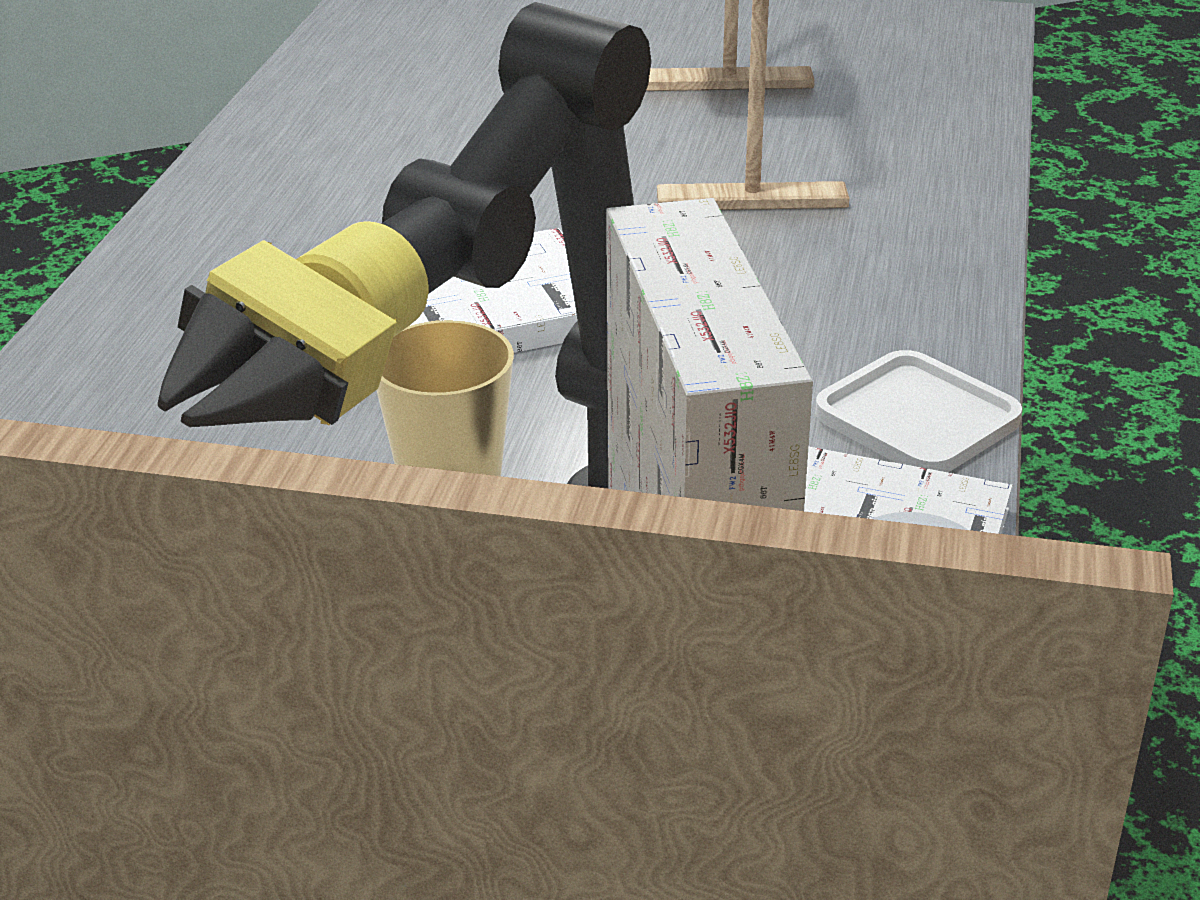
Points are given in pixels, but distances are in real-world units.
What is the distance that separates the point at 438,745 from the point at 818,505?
1.839ft

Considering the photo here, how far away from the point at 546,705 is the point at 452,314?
765mm

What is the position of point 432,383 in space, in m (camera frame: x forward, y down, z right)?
(1.183, -0.043, -0.109)

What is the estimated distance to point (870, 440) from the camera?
1.230 metres

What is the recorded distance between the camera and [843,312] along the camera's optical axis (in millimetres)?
1385

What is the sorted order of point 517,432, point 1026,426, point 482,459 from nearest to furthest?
point 482,459 → point 517,432 → point 1026,426

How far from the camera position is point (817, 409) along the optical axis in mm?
1262

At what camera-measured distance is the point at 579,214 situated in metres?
0.987

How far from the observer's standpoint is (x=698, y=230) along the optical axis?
90.1 cm

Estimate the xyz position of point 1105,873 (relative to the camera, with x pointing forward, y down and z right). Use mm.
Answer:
(595, 139, 166)

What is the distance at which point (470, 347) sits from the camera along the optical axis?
1.170 m

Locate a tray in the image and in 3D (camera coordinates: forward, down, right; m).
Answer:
(918, 411), at (1.265, -0.027, 0.222)

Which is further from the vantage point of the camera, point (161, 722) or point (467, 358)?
point (467, 358)

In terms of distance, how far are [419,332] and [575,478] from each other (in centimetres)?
13.8

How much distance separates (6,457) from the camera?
0.592 meters

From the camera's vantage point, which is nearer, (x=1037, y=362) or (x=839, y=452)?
(x=839, y=452)

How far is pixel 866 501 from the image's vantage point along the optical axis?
1151 mm

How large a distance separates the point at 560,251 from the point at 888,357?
27.8 centimetres
